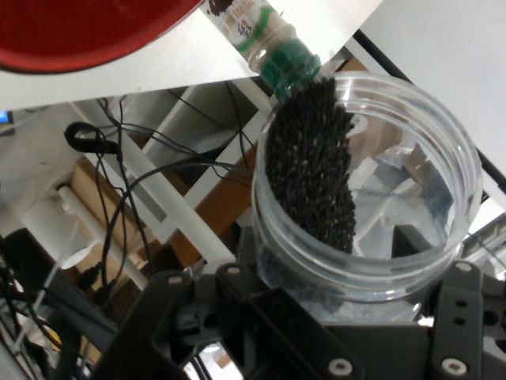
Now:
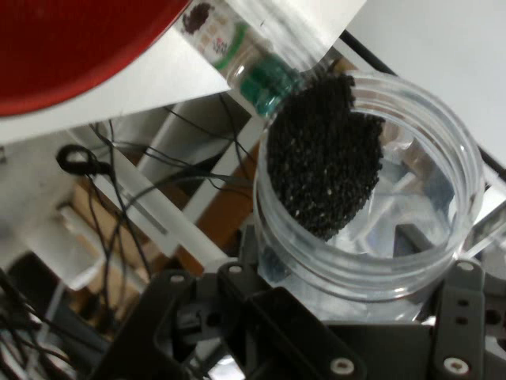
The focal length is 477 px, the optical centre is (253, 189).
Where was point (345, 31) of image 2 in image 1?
[359, 30]
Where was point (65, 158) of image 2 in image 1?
[73, 134]
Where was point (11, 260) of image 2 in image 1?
[6, 236]
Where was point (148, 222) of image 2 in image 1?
[146, 208]
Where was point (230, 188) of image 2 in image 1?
[232, 178]
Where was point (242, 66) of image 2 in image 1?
[264, 50]
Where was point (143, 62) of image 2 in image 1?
[165, 40]
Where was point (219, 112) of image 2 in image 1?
[226, 104]
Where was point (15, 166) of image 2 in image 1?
[18, 142]
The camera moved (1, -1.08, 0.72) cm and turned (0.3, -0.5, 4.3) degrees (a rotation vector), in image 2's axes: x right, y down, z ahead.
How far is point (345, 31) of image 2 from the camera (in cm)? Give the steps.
Same point in image 1: (359, 30)
Lens distortion: small
With the camera's turn undone = (359, 30) rotated by (-0.3, 0.5, -4.3) degrees = (351, 25)
Disparity in x = 351 - 345 = 6 px, too small to triangulate
Depth by eye ~ 83.7 cm
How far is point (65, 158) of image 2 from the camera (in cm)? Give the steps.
Same point in image 1: (73, 134)
Lens distortion: small
With the camera's turn undone = (73, 134) rotated by (-0.3, 0.5, -4.3) degrees = (74, 150)
Disparity in x = 74 - 65 = 9 px, too small to triangulate
Depth by eye ~ 68.5 cm
